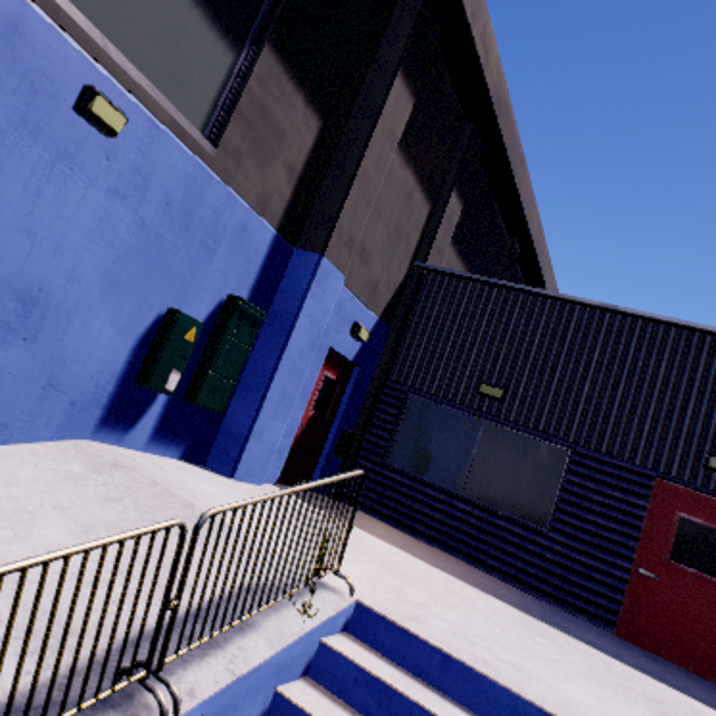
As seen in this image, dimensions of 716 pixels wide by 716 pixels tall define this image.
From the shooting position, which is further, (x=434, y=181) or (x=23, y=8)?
(x=434, y=181)

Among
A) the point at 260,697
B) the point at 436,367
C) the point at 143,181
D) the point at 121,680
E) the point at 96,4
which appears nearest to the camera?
the point at 121,680

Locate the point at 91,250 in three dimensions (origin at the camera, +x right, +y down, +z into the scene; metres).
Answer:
(-2.79, -1.13, 5.99)

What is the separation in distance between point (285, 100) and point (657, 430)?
26.4ft

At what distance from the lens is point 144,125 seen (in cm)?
609

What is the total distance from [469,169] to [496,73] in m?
2.22

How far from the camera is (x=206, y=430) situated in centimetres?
879

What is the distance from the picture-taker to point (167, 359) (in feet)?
23.9

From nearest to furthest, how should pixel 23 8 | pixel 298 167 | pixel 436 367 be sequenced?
pixel 23 8
pixel 298 167
pixel 436 367

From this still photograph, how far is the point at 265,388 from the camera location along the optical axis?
8.99m

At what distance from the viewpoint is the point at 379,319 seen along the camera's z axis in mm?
12353

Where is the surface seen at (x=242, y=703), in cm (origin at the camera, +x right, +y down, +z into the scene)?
(-73, 205, 398)

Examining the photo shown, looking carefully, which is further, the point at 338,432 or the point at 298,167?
the point at 338,432

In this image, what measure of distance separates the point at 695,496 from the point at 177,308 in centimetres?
858

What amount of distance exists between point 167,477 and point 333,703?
123 inches

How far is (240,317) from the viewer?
27.5 feet

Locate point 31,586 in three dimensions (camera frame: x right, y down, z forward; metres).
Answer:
(-2.09, 1.44, 3.89)

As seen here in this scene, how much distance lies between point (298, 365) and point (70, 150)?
5.01m

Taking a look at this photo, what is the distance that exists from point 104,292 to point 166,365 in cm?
131

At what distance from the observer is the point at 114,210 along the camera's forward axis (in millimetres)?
6093

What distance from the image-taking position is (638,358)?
11.5 m

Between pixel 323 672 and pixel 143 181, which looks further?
pixel 143 181

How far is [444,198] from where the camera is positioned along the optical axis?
1328cm
